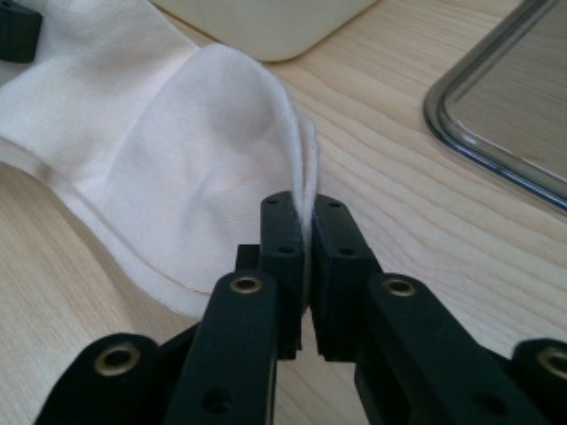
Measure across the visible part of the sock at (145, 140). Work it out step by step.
Real span: about 9.0 cm
Opposite edges: (80, 217), (225, 48)
Span in pixels = sqrt((225 - 80)^2 + (217 - 48)^2) = 223 px
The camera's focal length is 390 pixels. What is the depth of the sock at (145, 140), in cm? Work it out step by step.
Distance = focal length * real span / span in pixels = 390 * 9.0 / 223 = 15.7 cm
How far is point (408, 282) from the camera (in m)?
0.072
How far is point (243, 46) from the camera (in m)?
0.208
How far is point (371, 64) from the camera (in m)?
0.204
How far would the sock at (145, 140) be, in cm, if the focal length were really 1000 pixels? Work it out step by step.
Distance = focal length * real span / span in pixels = 1000 * 9.0 / 223 = 40.4 cm
